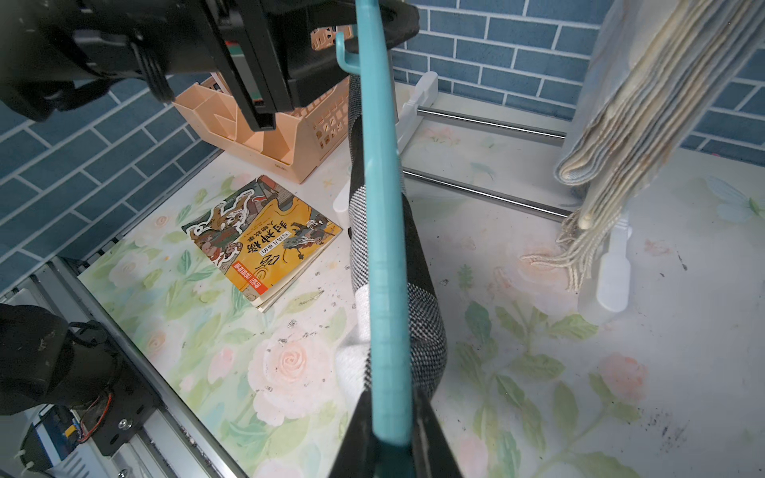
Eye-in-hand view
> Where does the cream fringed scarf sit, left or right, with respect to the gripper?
Hmm, right.
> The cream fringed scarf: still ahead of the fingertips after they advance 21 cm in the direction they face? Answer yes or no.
no
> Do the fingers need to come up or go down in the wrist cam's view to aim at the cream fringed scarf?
The answer is up.
